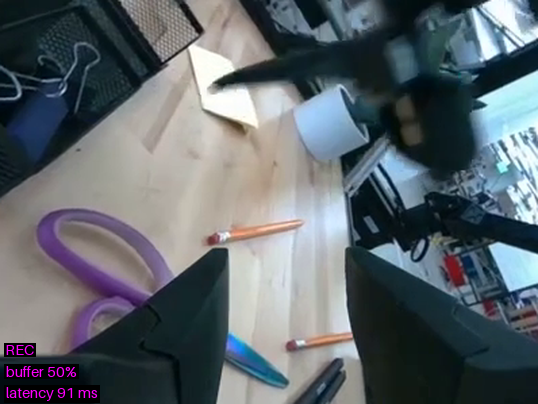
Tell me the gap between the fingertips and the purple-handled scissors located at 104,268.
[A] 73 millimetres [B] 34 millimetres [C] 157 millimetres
C
